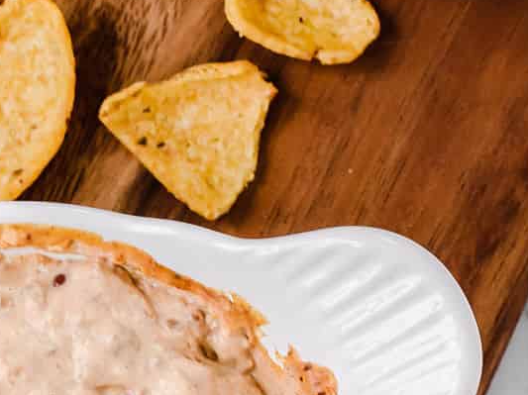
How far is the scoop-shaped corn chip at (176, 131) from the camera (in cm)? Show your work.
Opposite edges: (112, 94), (228, 212)
True size ≈ 3.1 cm
Apparent size = sqrt((228 - 112)^2 + (212 - 94)^2) = 165 px
Focal length ≈ 3610 px
Distance from the camera = focal length * true size / apparent size = 3610 * 3.1 / 165 = 67.8 cm
